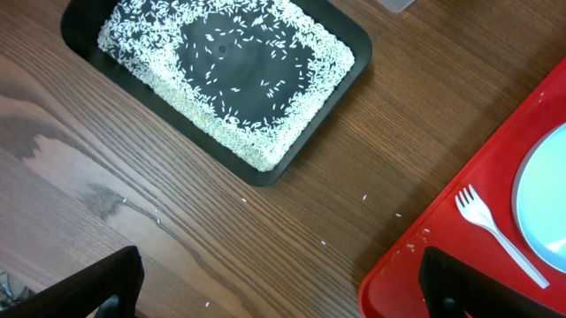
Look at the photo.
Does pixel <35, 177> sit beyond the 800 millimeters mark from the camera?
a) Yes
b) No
b
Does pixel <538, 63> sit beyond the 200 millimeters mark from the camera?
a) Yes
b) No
a
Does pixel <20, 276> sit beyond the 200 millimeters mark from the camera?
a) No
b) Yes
b
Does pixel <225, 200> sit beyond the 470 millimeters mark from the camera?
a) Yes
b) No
b
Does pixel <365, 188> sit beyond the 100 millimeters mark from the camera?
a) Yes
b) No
a
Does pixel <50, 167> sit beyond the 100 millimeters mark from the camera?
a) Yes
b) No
a
